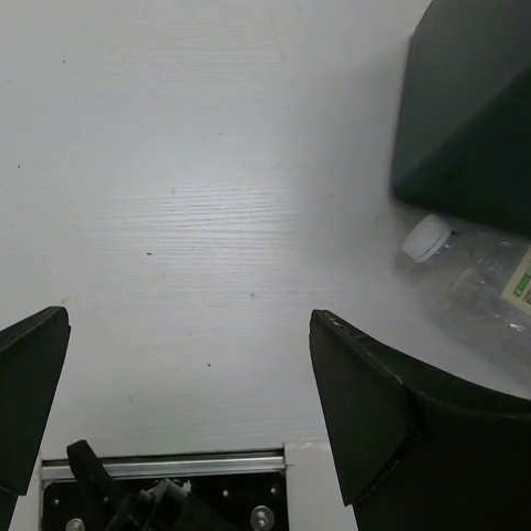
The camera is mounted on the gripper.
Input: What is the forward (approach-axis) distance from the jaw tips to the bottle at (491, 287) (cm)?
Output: 12.1 centimeters ahead.
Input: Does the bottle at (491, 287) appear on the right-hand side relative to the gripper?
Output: yes
